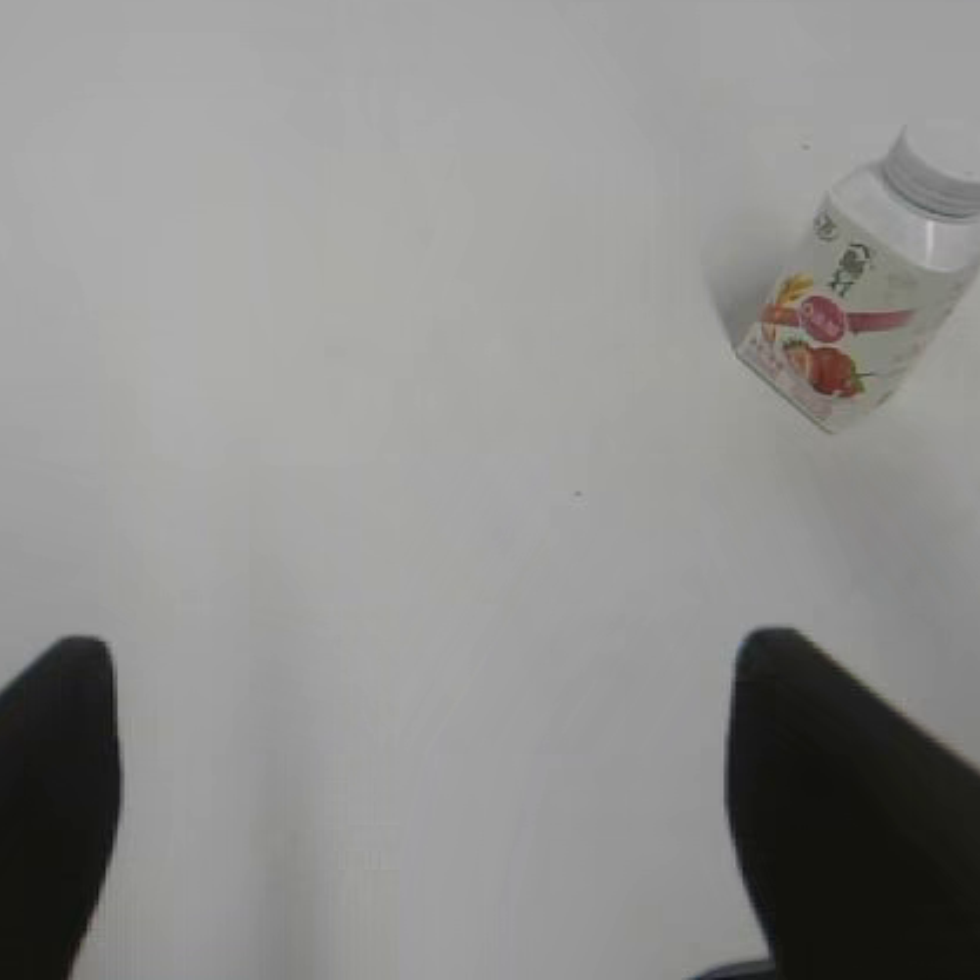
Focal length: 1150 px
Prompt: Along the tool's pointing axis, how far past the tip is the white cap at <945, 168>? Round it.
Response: 0.31 m

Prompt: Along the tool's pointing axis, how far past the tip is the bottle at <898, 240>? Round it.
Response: 0.32 m

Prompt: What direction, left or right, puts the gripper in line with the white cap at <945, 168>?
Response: right

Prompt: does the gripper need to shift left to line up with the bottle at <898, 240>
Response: no

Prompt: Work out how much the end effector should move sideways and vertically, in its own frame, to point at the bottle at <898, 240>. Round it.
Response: 0.18 m right, 0.03 m down

